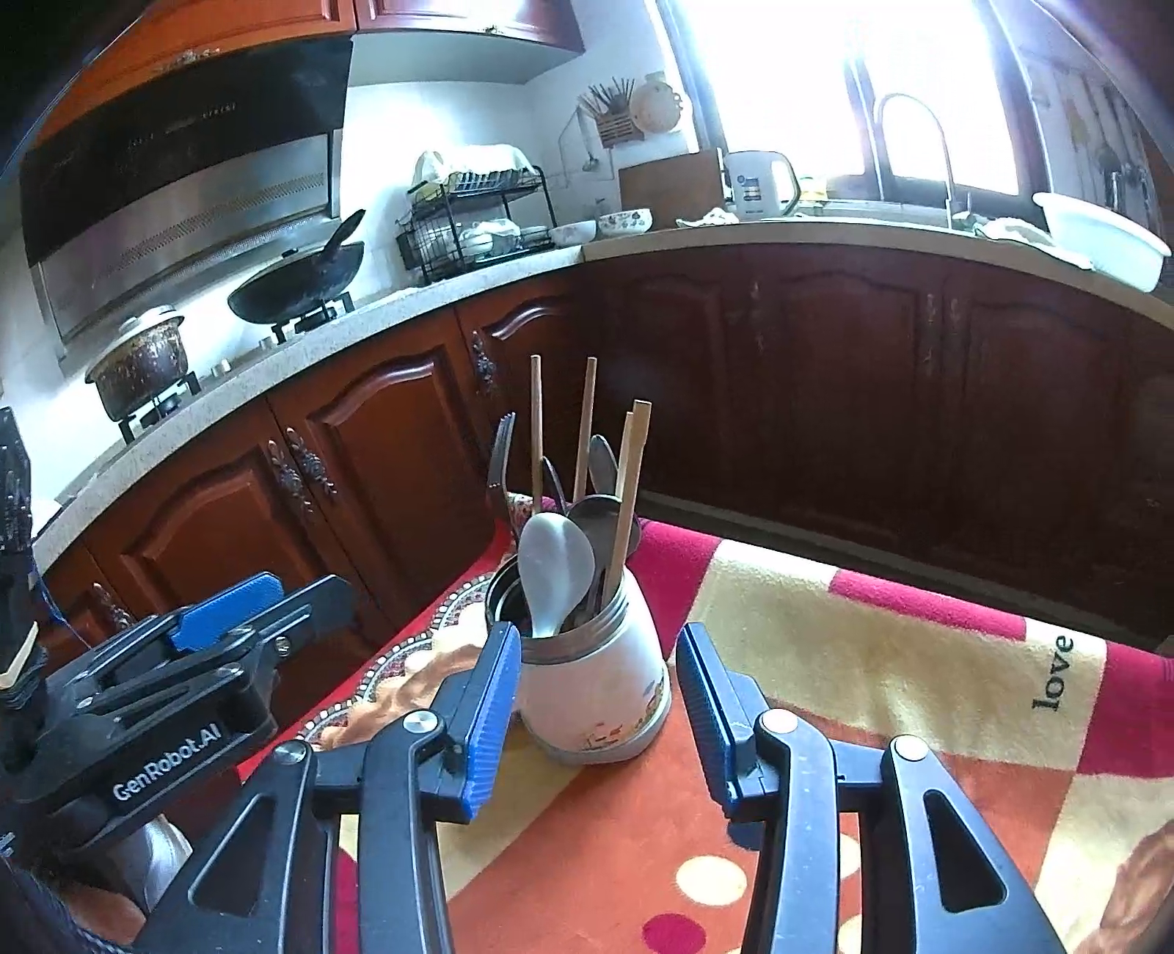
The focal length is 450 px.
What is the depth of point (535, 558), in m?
0.26
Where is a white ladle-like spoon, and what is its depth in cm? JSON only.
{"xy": [556, 558], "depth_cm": 24.9}
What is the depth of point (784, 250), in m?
0.70
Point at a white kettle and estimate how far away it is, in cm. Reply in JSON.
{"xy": [760, 173], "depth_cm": 89.3}
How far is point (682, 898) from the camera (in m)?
0.19
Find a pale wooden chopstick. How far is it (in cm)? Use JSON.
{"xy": [642, 409], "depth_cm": 21.1}
